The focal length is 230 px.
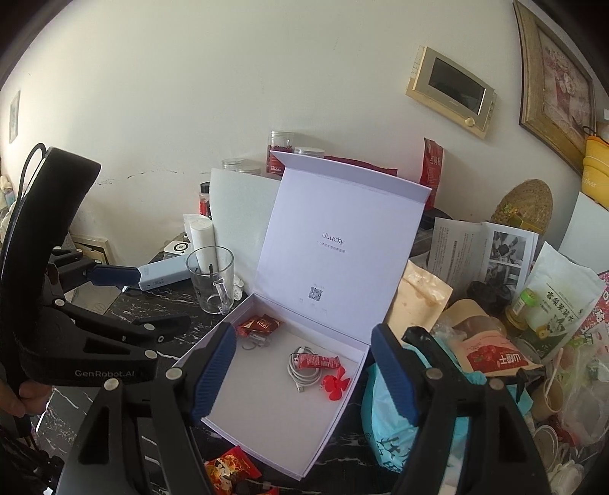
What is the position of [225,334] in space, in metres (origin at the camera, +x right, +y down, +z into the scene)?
(-0.036, 0.033, 0.100)

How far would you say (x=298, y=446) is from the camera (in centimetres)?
24.8

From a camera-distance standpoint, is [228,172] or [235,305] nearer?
[228,172]

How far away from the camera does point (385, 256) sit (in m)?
0.314

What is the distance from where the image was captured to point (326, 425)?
27.5 centimetres

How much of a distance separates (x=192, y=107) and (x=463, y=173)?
2.426 ft

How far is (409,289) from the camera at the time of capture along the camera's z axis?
29.6 cm

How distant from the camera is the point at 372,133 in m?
0.469

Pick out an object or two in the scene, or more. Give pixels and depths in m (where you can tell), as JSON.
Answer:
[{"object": "red ketchup sachet", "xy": [318, 361], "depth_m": 0.348}, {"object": "red clip", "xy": [335, 385], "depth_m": 0.311}, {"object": "brown chocolate packet", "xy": [265, 324], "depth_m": 0.379}, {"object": "red snack bag", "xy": [228, 470]}]

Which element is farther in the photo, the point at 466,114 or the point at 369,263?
the point at 466,114

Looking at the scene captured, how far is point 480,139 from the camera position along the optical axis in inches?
16.27

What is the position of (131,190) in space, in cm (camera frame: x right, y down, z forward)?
(-58.3, -25.0, 61.4)

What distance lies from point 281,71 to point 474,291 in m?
0.628

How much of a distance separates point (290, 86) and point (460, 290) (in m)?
0.601

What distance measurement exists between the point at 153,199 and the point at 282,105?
493 millimetres

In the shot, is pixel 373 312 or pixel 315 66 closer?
pixel 373 312

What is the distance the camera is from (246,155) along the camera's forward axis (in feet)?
1.753

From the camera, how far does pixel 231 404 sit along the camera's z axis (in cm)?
28.8
